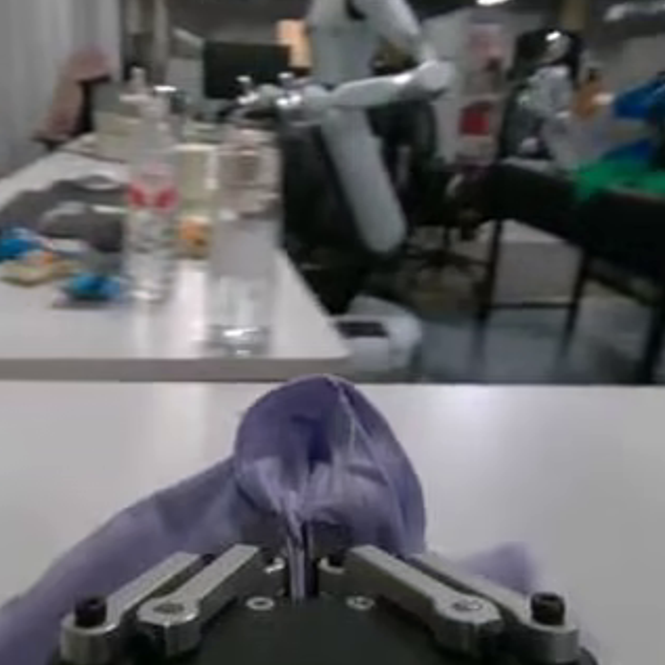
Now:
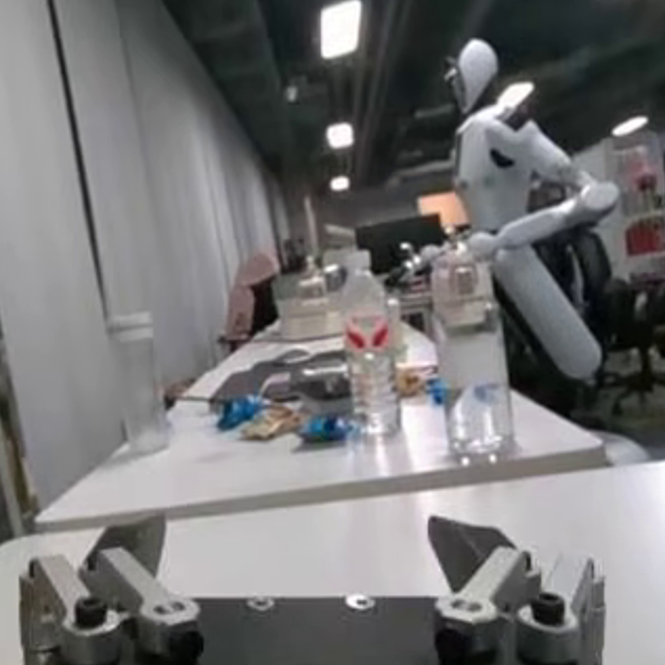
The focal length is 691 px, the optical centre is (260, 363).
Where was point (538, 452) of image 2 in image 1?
[292, 353]
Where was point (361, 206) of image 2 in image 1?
[220, 13]
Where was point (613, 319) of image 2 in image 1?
[429, 195]
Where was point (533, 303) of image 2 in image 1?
[352, 170]
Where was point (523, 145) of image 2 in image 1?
[377, 1]
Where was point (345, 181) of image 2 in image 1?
out of view
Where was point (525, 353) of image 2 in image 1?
[337, 217]
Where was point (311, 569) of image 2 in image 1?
[17, 463]
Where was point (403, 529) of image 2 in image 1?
[129, 426]
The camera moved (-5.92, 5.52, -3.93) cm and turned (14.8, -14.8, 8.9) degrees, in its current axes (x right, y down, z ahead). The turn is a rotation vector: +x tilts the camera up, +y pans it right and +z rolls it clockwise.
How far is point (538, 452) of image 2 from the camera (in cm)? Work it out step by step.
Same point in image 1: (292, 353)
Lens distortion: small
Corrected for the turn = (292, 353) rotated by (-14.8, 14.8, -8.9) degrees = (494, 519)
Shift in y = 519 − 452 = 67 px
Pixels from centre = 519 − 363 = 156 px
Depth = (focal length × move down − pixels from centre × move ahead) / shift = (691 × 5.52 − 156 × (-3.93)) / 67 = (3814.32 − (-613.08)) / 67 = 4427.4 / 67 = 66.1 cm
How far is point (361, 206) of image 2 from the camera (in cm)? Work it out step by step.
Same point in image 1: (220, 13)
Lens distortion: small
Corrected for the turn = (220, 13) rotated by (-14.8, 14.8, -8.9) degrees = (359, 209)
Shift in y = 209 − 206 = 3 px, too small to triangulate
Depth by eye ≈ 605.9 cm
